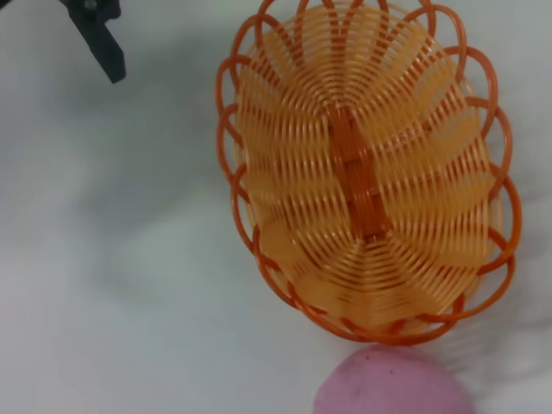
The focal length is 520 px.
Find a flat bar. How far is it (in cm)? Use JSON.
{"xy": [358, 172], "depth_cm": 25.9}
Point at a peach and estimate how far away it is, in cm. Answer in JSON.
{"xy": [392, 383], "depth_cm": 18.8}
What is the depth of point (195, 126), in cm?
28.7
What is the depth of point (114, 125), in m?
0.29
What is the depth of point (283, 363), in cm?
23.7
